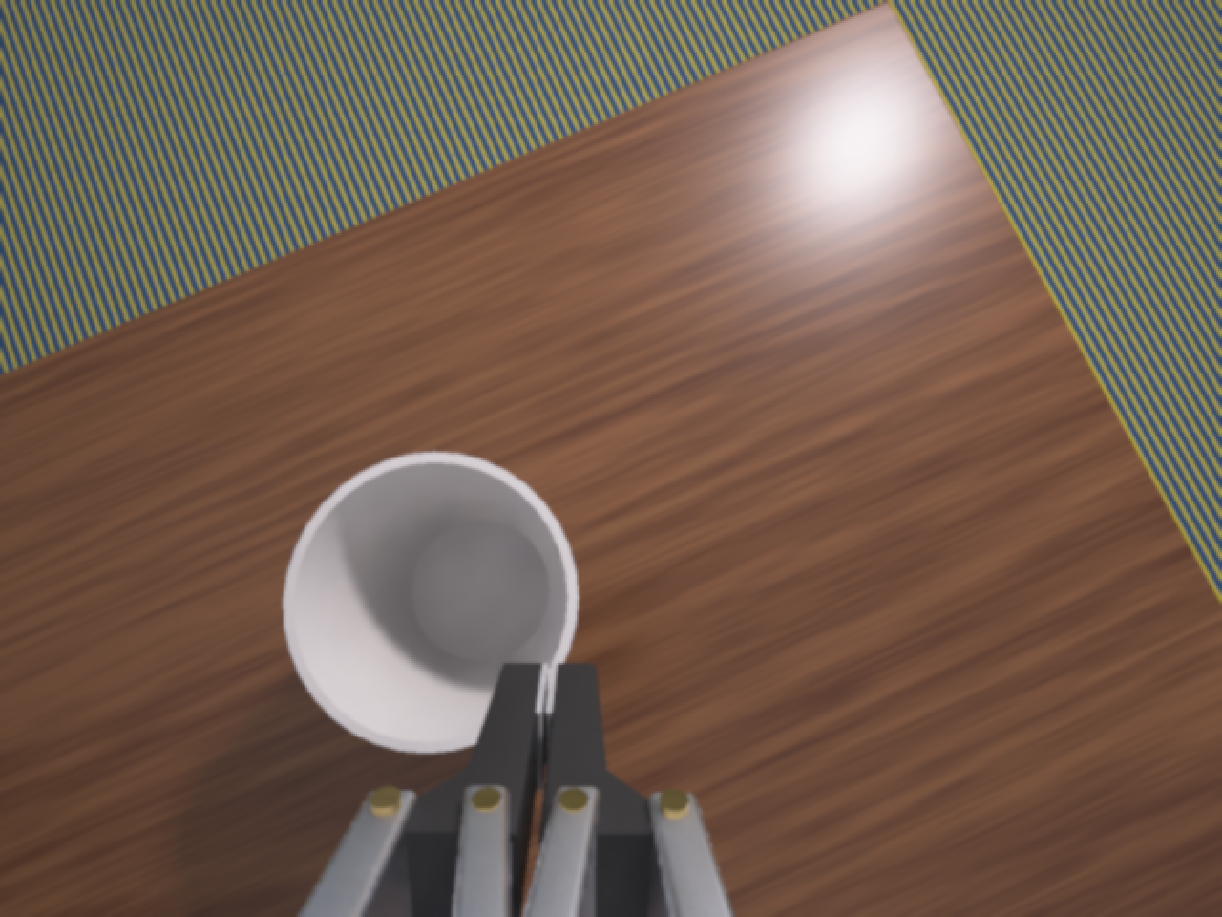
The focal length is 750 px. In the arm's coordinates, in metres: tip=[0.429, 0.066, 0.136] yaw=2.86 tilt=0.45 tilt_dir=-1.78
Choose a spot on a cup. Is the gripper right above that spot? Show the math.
Cup: pixel (426, 598)
Spot straight below the gripper: (586, 635)
Gap right in the image ~ -0.063 m
Gap up in the image ~ 0.014 m
Image right, in the arm's axes = (cos(yaw), sin(yaw)) = (cos(2.86), sin(2.86)) = (-0.961, 0.278)
Image up, in the arm's axes = (-sin(yaw), cos(yaw)) = (-0.278, -0.961)
Move = gap right * image right + gap up * image up = -0.063 * (-0.961, 0.278) + 0.014 * (-0.278, -0.961) = (0.057, -0.031) m
Goal = tip + move = (0.429, 0.066) + (0.057, -0.031) = (0.486, 0.035) m
Length of the move = sqrt(0.057**2 + (-0.031)**2) = 0.065 m
Lined up (within 0.02 m)? 0.065 >= 0.02, so no
